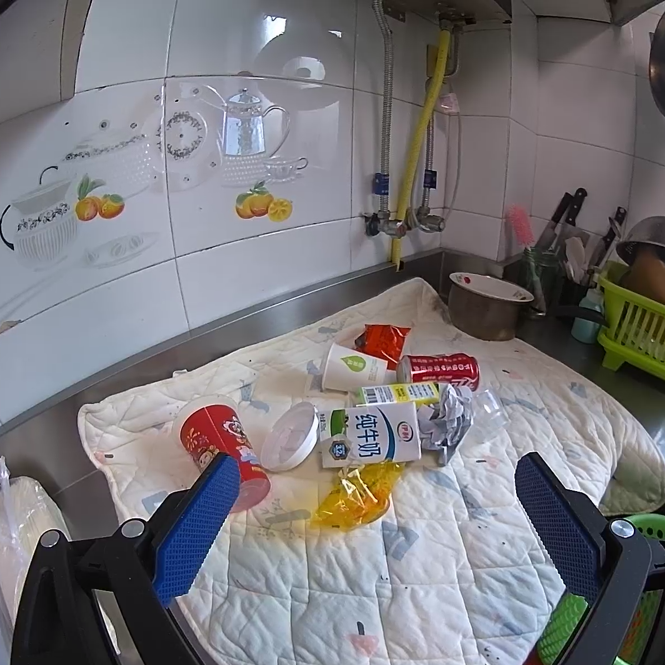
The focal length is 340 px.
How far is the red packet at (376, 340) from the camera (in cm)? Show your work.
True size ≈ 7.9 cm
Edges: (359, 334), (402, 349)
Size in pixels = √((402 - 359)² + (349 - 334)²) = 46 px
Depth = focal length × true size / size in pixels = 340 × 7.9 / 46 = 58.4 cm
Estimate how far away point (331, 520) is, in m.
0.296
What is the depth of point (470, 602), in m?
0.247
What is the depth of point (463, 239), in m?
0.801
